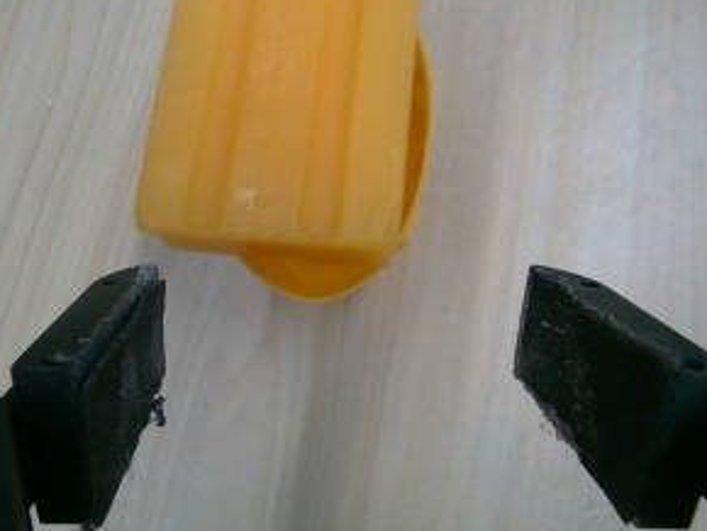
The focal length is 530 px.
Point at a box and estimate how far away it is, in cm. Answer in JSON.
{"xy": [291, 108], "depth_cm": 13.9}
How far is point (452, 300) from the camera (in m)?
0.206
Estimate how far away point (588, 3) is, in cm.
22.3
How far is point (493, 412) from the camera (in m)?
0.194
